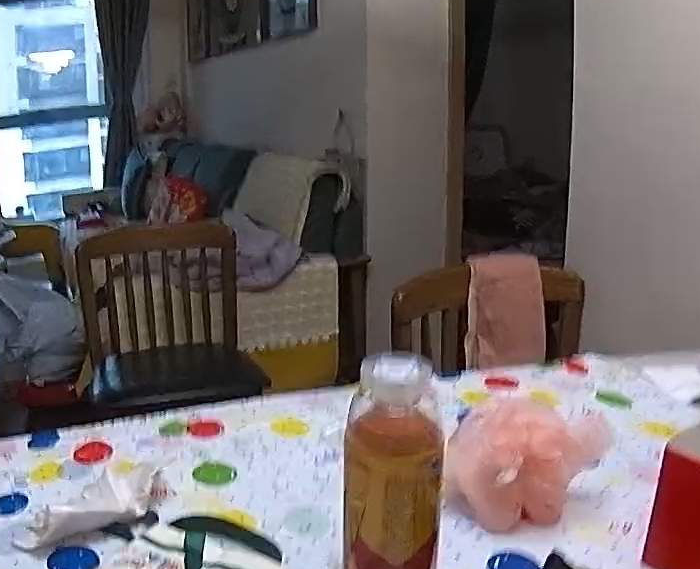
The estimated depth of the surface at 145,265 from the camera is 2.0 meters.
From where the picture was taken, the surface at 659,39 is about 1.2 meters away.
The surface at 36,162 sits 4.7 meters from the camera.
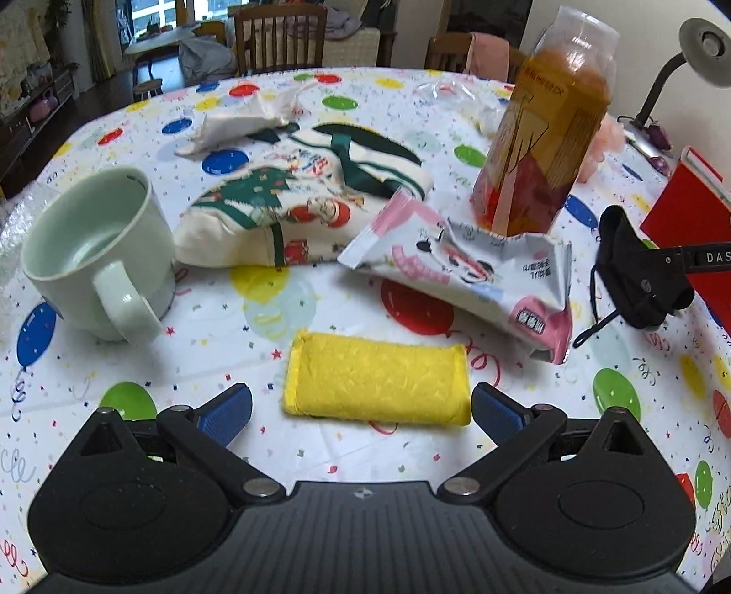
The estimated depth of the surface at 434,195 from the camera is 0.3 meters.
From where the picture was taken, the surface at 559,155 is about 0.2 meters away.
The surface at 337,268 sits 0.2 meters from the camera.
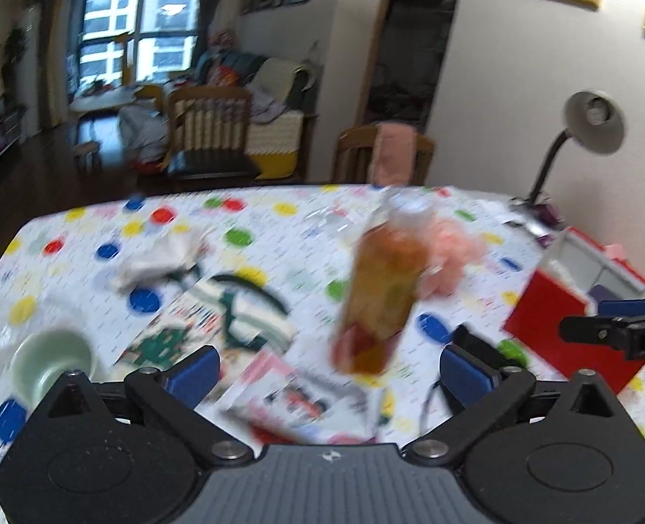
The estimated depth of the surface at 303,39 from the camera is 2.0 meters.
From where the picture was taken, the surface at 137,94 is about 3.1 meters away.
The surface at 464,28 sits 1.0 meters from the camera.
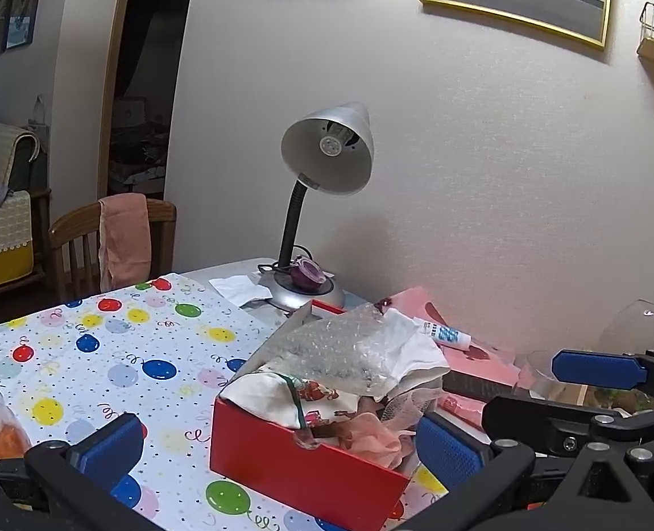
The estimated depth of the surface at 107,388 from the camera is 0.5 meters.
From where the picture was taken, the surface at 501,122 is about 0.7 meters away.
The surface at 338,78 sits 0.9 meters from the camera.
